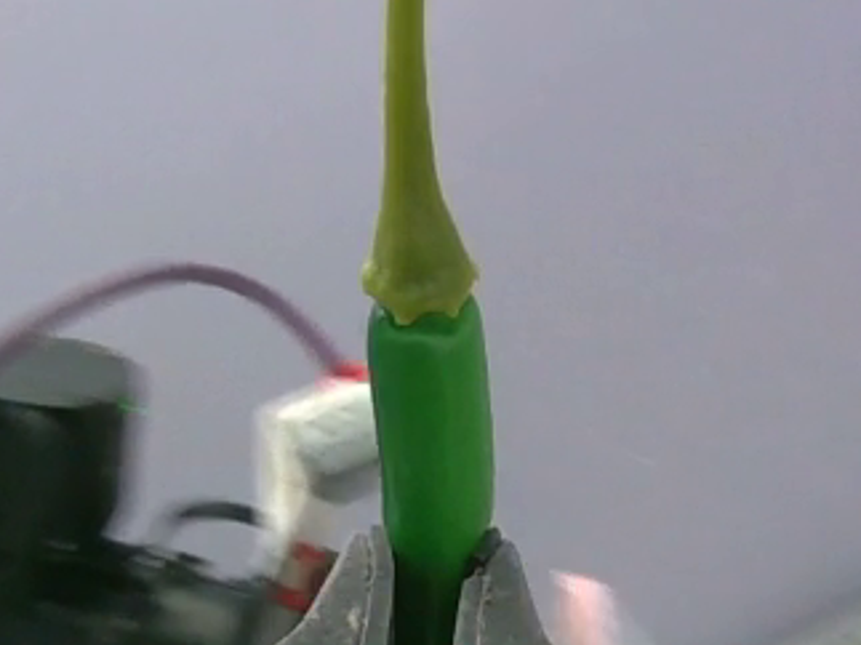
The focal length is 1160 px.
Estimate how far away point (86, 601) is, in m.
0.370
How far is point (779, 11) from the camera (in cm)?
75.8
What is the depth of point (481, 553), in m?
0.136
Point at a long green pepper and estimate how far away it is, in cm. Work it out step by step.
Position in the image: (427, 345)
Opposite edges: (371, 375), (485, 369)
Size in pixels = √((485 - 371)² + (375 - 369)²) = 114 px
True size ≈ 1.2 cm
Depth = focal length × true size / size in pixels = 1160 × 1.2 / 114 = 12.2 cm
